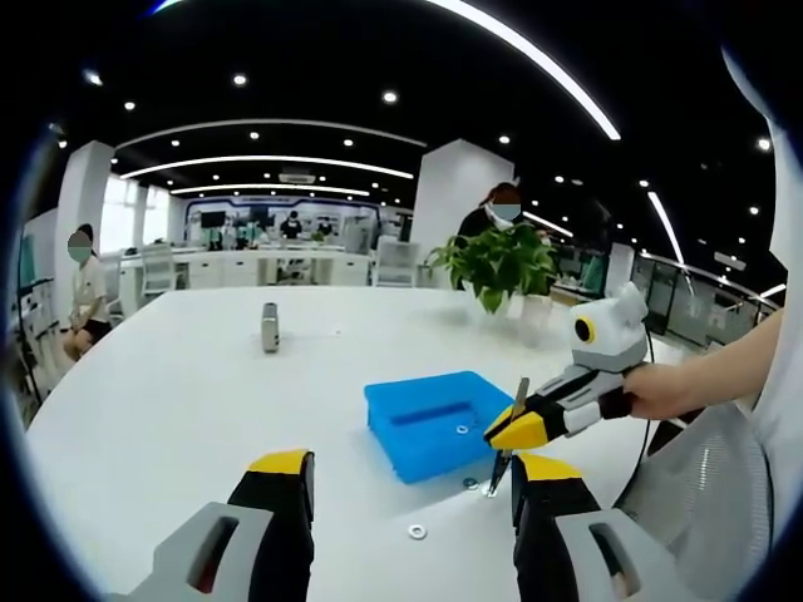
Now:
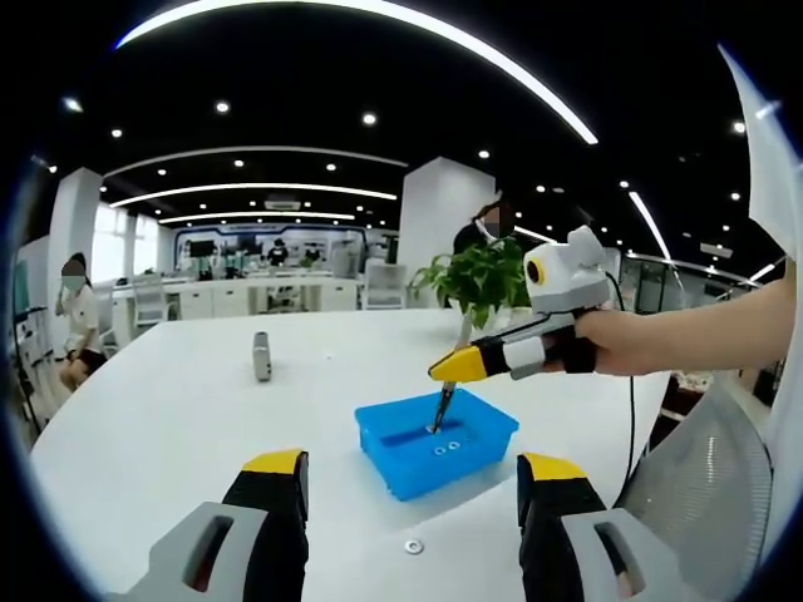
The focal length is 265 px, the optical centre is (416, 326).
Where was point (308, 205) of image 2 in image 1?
[322, 179]
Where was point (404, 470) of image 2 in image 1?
[413, 453]
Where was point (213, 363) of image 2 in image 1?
[220, 333]
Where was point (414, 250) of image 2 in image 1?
[428, 230]
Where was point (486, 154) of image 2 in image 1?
[506, 140]
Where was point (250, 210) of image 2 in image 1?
[264, 182]
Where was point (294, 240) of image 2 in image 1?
[307, 213]
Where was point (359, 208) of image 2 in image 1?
[374, 185]
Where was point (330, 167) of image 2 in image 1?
[347, 142]
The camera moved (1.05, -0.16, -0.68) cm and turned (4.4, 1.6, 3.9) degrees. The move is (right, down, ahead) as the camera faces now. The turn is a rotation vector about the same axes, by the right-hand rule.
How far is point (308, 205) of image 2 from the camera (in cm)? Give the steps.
Match in image 1: (322, 179)
Lens distortion: too large to triangulate
Depth by eye ≈ 457.1 cm
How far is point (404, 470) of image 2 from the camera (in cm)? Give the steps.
Match in image 1: (413, 453)
Lens distortion: too large to triangulate
Depth by eye ≈ 20.9 cm
